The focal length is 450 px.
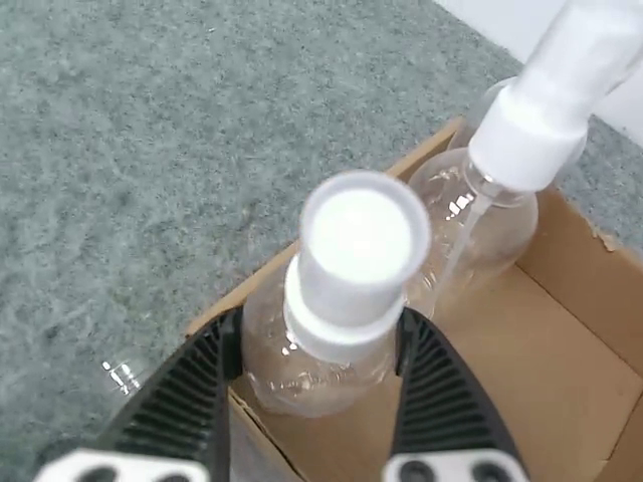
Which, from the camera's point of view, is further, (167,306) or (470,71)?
(470,71)

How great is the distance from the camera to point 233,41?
324 mm

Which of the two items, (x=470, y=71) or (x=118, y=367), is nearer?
(x=118, y=367)

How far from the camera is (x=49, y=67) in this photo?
0.957 ft

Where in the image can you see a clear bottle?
(301, 366)

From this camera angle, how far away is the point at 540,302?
0.786ft

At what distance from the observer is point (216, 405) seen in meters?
0.10

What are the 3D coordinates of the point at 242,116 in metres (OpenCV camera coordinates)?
(-0.058, -0.083, 0.300)

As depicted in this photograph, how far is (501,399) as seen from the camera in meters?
0.21

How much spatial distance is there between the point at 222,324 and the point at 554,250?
0.18m

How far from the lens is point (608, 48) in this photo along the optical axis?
0.346 ft

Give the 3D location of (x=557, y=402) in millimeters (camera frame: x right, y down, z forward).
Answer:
(107, 76, 216)

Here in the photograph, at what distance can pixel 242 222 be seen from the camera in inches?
10.75

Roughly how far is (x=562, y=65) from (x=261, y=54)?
256 mm

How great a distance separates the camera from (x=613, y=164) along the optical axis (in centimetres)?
31.5

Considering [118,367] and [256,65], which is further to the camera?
[256,65]

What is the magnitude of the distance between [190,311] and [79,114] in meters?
0.15

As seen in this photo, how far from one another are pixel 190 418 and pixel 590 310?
0.21 m
